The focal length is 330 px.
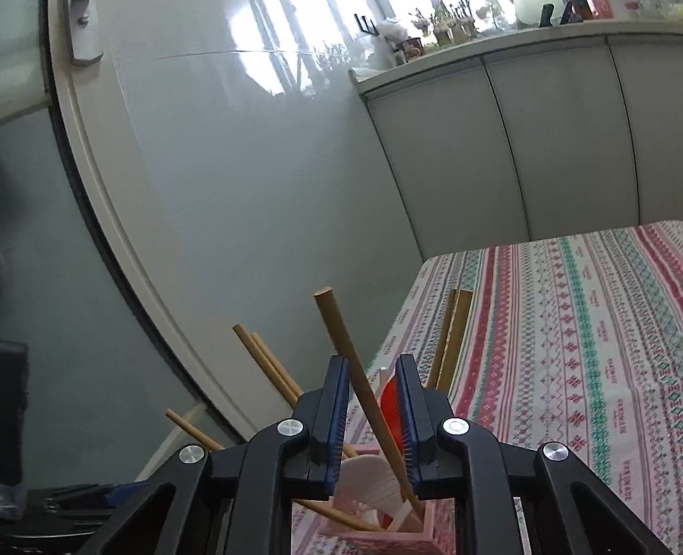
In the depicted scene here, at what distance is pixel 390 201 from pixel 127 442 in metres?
0.96

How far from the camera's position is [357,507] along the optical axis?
21.2 centimetres

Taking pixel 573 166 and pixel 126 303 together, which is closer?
pixel 126 303

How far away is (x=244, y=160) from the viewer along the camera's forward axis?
562mm

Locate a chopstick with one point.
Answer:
(358, 376)

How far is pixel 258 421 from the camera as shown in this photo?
14.41 inches

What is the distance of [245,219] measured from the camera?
1.833 ft

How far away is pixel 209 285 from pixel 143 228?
21.0cm

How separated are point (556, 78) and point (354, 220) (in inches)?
28.65

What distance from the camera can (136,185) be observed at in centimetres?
27.4

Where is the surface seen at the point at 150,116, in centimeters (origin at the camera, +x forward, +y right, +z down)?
(40.1, -30.2, -24.7)

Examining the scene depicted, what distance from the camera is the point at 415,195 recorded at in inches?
42.25

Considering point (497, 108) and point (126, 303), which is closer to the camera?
point (126, 303)

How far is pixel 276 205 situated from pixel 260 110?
208 millimetres

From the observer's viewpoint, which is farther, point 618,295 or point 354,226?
point 354,226

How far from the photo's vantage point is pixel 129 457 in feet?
0.78

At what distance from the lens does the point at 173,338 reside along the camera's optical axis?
0.976ft

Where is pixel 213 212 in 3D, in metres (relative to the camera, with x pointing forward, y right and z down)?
(0.501, -0.211, -0.105)
